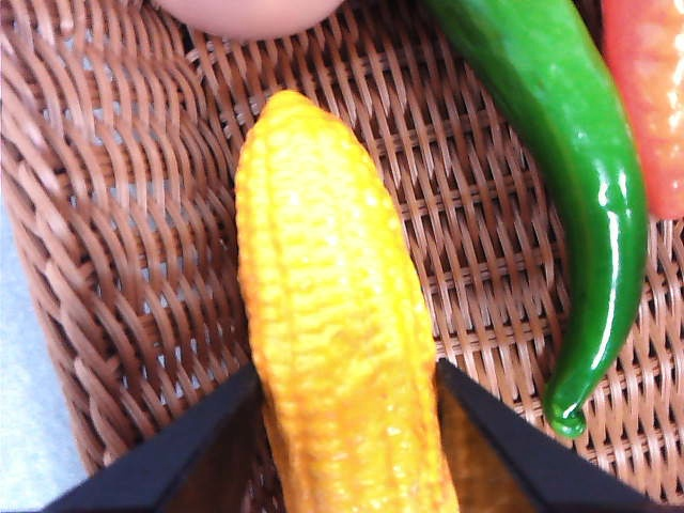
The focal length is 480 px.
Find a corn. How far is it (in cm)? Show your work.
Position in the image: (337, 320)
Edge pixels: (250, 321), (420, 293)
Span in the image = √((420 − 250)² + (321 − 293)²) = 172 px
Actual span ≈ 4.2 cm
Distance = focal length × actual span / span in the image = 480 × 4.2 / 172 = 11.7 cm
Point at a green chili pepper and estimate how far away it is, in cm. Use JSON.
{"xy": [560, 182], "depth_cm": 13.0}
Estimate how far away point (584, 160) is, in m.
0.123
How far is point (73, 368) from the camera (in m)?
0.106
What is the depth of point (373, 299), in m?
0.110
